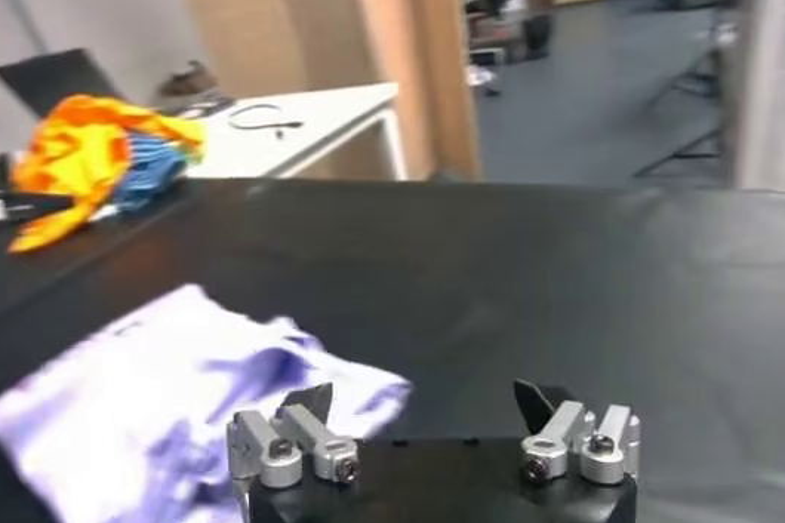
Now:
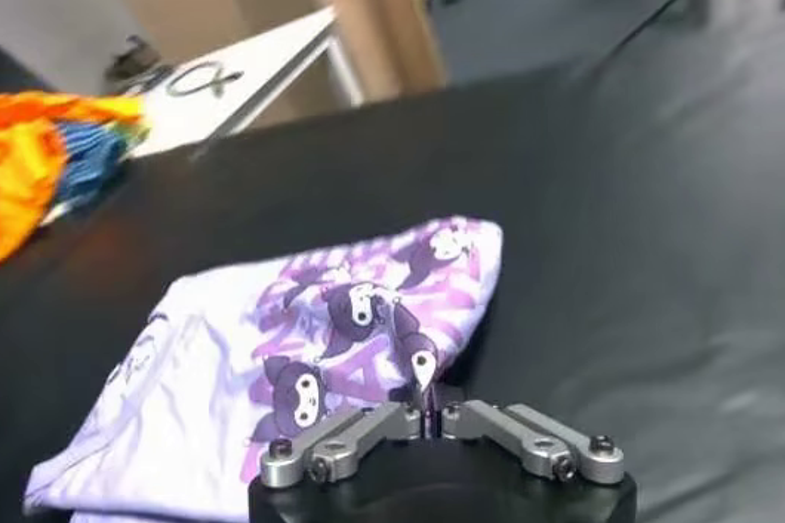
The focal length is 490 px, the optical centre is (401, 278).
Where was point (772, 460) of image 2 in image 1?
out of view
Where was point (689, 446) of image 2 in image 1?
out of view
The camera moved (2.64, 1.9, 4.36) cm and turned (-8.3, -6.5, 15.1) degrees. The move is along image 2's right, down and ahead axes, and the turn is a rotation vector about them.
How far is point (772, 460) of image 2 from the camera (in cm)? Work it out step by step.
In image 1: out of view, so can't triangulate
Estimated depth ≈ 16.7 cm
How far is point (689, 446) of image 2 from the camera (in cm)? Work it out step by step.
In image 1: out of view, so can't triangulate
Estimated depth ≈ 18.2 cm
